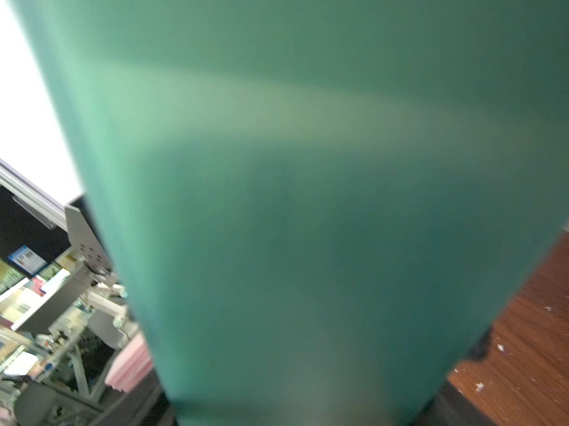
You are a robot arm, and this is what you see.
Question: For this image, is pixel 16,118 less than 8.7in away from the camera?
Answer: No

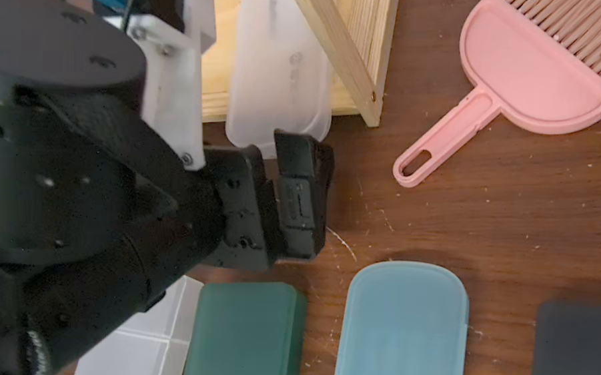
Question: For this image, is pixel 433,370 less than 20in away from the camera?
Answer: Yes

